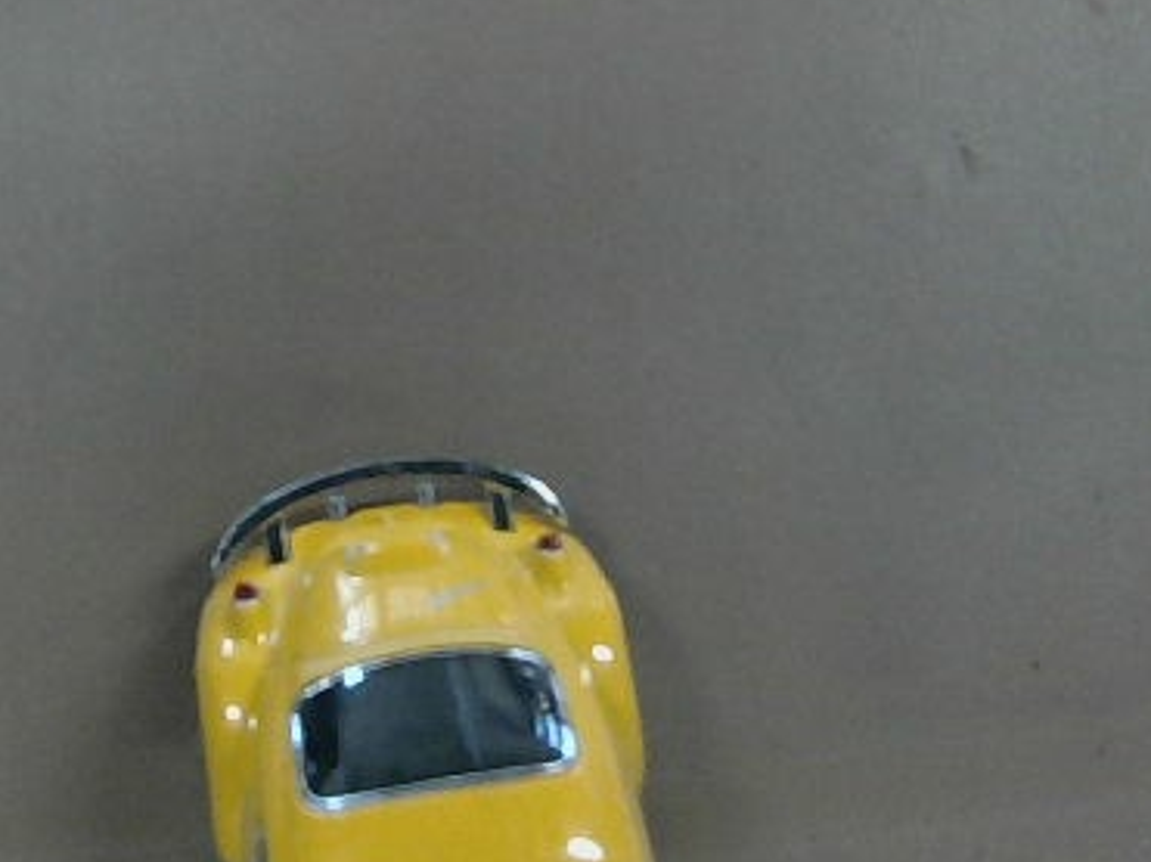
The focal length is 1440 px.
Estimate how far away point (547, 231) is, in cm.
18.6
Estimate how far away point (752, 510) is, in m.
0.18
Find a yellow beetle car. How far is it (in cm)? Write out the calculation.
Position in the image: (411, 655)
Endpoints: (225, 860), (639, 795)
Size in the image = √((639 − 225)² + (860 − 795)²) = 419 px
Physical size ≈ 4.5 cm
Depth = focal length × physical size / size in the image = 1440 × 4.5 / 419 = 15.5 cm
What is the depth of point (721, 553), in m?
0.18
